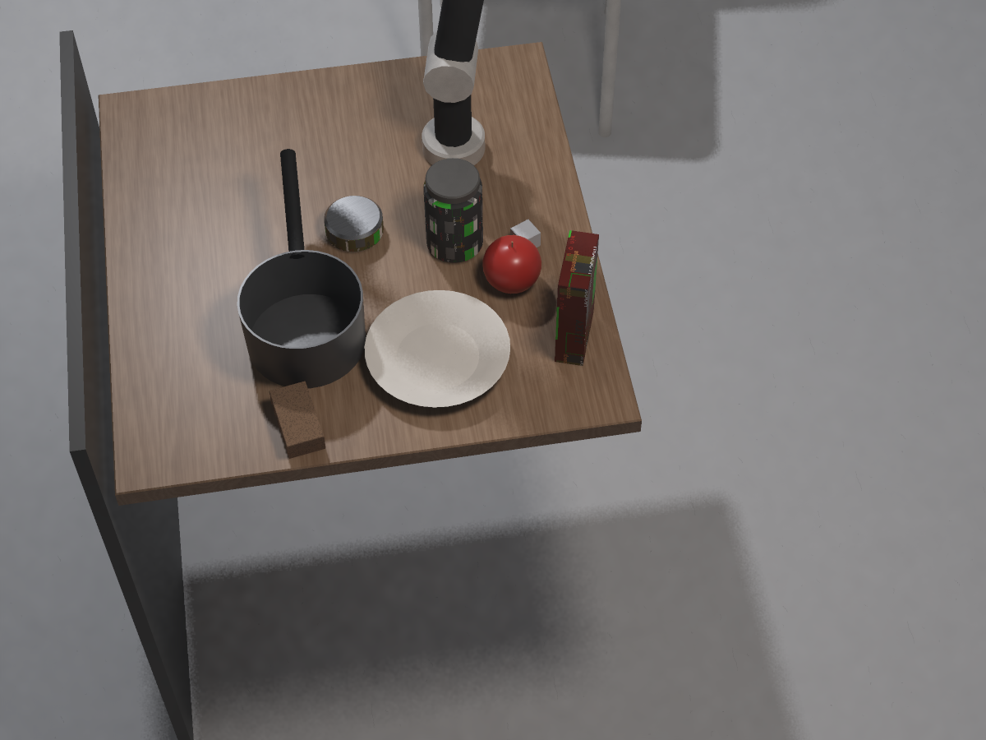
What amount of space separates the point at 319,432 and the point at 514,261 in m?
0.368

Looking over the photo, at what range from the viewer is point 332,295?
94.96 inches

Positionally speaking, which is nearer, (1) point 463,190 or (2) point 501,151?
(1) point 463,190

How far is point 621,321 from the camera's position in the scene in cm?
340.1

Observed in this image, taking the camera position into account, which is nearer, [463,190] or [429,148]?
[463,190]

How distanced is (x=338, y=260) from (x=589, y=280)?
0.360 m

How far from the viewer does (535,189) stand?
2.540m

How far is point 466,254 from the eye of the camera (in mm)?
2442

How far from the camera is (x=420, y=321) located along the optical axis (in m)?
2.387

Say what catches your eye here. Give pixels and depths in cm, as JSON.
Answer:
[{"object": "pot", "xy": [301, 306], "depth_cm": 240.8}]

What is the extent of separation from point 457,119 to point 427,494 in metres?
0.898

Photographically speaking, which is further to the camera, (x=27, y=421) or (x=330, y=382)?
(x=27, y=421)

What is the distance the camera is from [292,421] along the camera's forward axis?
89.01 inches

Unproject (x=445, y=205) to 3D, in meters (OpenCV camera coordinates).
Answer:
(-0.065, -0.228, 2.357)

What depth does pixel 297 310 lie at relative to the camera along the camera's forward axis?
2.403m

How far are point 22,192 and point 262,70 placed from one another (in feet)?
1.977

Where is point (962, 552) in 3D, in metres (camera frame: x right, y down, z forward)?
(0.851, 0.331, 3.087)

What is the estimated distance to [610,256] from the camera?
11.482ft
